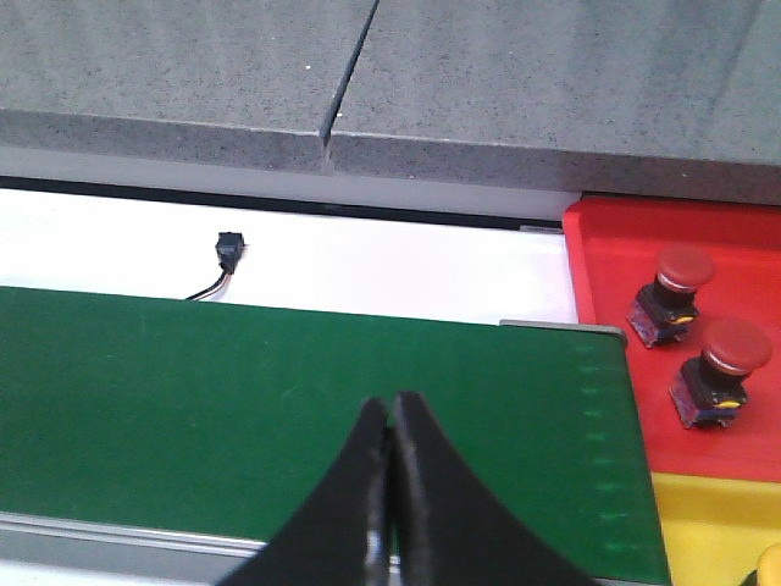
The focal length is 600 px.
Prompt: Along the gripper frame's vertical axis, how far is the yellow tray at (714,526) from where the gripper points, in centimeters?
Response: 19.4 cm down.

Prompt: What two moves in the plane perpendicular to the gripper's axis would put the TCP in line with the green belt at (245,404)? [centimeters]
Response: 8.5 cm to the left / 11.7 cm down.

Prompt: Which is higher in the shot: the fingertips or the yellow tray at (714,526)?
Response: The fingertips.

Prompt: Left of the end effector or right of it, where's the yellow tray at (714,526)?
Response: Right.

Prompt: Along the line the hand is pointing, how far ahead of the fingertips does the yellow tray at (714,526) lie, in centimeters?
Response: Roughly 19.0 cm.

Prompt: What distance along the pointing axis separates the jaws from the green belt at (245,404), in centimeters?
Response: Roughly 19.9 cm.

